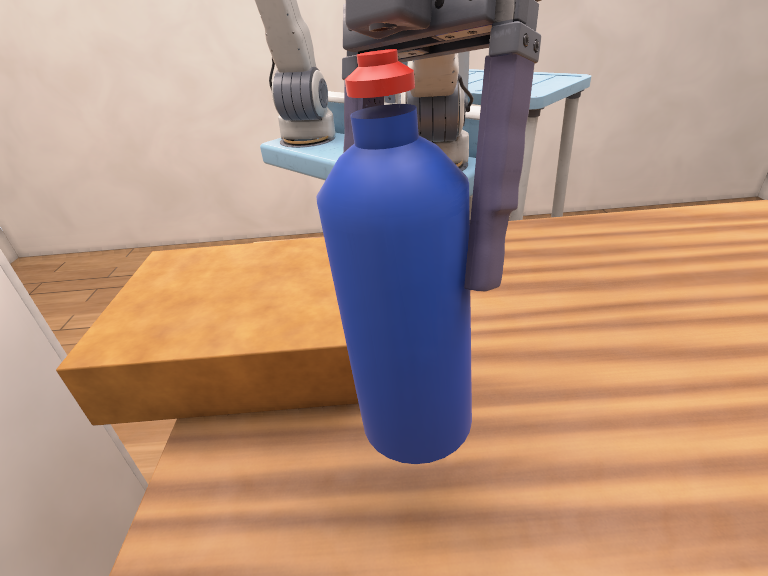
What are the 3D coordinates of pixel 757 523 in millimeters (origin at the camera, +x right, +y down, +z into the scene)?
(244, 154, 286)

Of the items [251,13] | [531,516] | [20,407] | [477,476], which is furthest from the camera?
[251,13]

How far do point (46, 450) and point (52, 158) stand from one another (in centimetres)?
283.5

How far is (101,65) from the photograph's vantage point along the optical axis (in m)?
2.438

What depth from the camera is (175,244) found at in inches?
120.61

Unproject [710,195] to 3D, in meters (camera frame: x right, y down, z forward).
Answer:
(2.280, -0.646, 3.053)

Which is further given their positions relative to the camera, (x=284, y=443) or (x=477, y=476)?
(x=284, y=443)

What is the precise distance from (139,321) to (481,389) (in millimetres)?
319

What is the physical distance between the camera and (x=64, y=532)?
609mm

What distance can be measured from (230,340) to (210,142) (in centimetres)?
267.9

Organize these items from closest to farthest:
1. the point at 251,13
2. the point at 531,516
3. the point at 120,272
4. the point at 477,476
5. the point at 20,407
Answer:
the point at 531,516 < the point at 477,476 < the point at 20,407 < the point at 251,13 < the point at 120,272

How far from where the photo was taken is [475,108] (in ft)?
2.761

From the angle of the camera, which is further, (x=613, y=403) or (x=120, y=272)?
(x=120, y=272)

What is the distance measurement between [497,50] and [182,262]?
422mm

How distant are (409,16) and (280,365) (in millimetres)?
273

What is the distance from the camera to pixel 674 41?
98.81 inches

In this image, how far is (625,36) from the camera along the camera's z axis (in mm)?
2484

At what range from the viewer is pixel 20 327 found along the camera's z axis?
22.20 inches

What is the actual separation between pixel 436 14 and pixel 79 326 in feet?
8.892

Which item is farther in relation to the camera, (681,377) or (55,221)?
(55,221)

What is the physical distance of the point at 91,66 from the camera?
7.998ft

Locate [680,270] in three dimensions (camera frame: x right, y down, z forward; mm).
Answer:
(362, -21, 534)

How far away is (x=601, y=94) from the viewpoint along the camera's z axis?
2650 millimetres
